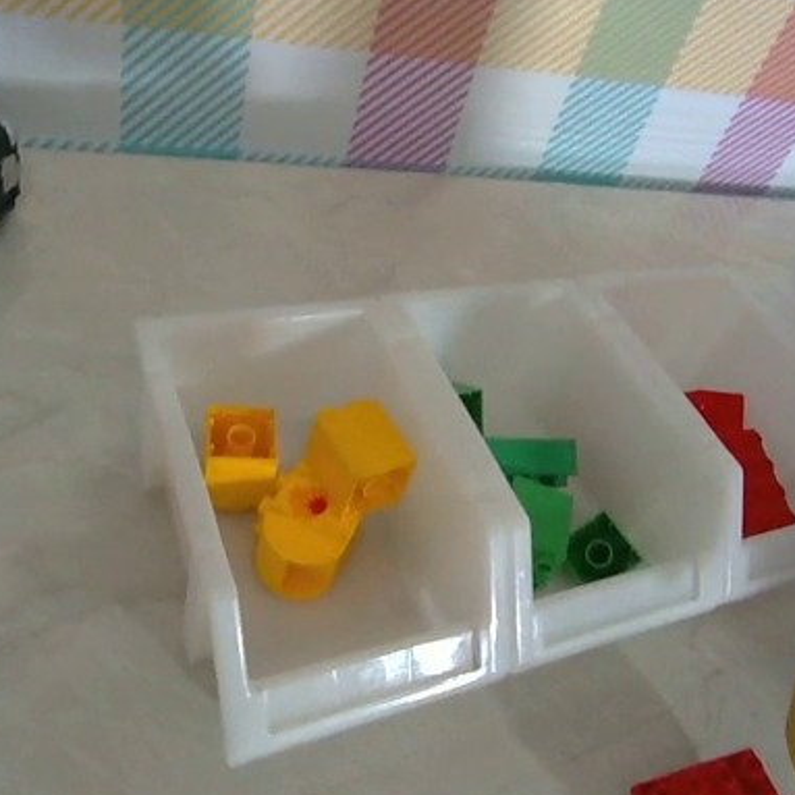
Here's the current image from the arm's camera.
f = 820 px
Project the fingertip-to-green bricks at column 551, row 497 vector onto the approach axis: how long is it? approx. 10.6 inches
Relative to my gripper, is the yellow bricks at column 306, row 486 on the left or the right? left
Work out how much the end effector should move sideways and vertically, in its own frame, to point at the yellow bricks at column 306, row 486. 1.2 inches to the left and 5.0 inches down
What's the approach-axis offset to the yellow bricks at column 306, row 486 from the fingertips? approx. 9.8 inches
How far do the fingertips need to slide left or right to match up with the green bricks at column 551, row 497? 3.5 inches to the right
